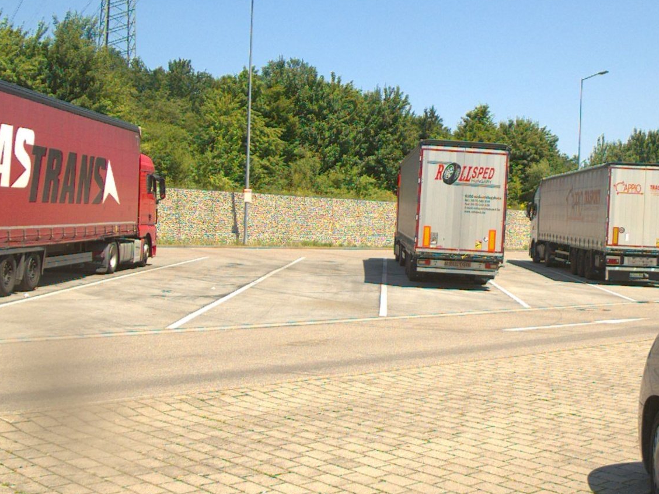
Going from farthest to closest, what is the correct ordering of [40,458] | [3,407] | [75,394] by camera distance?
[75,394] → [3,407] → [40,458]

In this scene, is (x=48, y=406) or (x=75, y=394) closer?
(x=48, y=406)

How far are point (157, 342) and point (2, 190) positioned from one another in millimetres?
6828

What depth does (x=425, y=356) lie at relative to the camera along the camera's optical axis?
1196 centimetres

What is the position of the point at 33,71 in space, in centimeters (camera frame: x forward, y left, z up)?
(4331, 1318, 750)

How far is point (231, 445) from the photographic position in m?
6.41

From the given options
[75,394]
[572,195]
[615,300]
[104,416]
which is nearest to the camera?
[104,416]

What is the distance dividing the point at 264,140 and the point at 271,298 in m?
32.7

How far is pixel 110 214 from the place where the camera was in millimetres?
25942

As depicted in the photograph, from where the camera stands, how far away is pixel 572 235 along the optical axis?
36952mm

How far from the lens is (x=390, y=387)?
8.81m

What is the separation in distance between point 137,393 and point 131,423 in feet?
6.74

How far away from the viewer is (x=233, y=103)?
53.1m

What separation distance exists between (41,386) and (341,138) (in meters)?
48.6

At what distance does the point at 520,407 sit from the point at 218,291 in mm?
15250

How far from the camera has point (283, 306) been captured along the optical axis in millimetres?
19873

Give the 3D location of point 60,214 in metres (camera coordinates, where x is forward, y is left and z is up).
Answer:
(22.07, 6.11, 0.71)

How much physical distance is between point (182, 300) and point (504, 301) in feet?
26.5

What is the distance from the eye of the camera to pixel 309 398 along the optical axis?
810 centimetres

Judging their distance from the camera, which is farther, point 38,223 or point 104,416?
point 38,223

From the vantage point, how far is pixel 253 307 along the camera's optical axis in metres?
19.6

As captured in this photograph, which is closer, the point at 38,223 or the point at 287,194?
the point at 38,223

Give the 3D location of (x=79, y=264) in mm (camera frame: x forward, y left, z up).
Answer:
(25001, 6438, -433)
